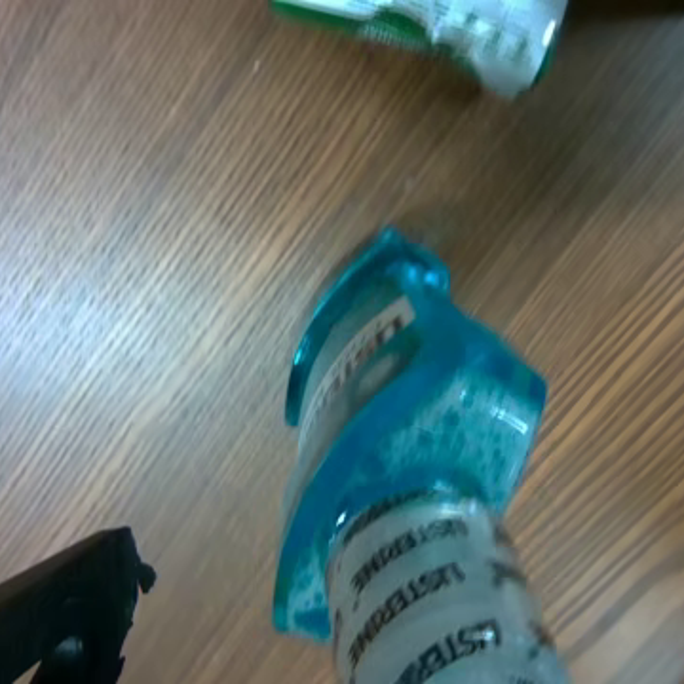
1. Say the green packet at column 496, row 35 is blown rightward. Does it drift toward the edge or the middle of the image?
the edge
2. If you kept only the pixel columns with index above width / 2, would the green packet at column 496, row 35 still be visible?
yes
3. Discarding the one that sits higher in the picture, which of the bottle at column 417, row 398 or the green packet at column 496, row 35 is kept?
the bottle
